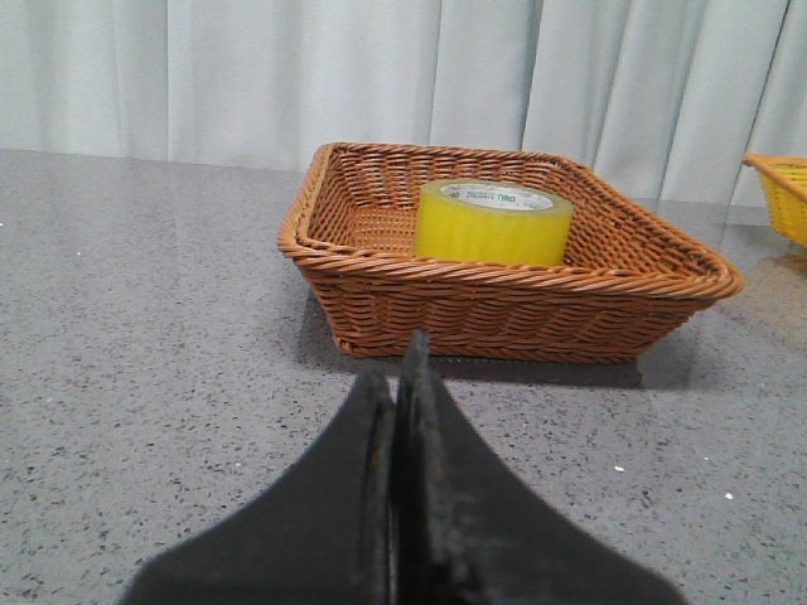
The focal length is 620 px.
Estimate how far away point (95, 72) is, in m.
0.724
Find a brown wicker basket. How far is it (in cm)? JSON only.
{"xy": [634, 277], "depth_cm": 29.9}
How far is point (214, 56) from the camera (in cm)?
72.1
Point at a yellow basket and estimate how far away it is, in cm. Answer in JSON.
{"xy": [786, 183], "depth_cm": 55.6}
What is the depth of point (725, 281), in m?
0.309
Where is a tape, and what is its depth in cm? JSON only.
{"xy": [472, 219], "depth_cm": 40.7}
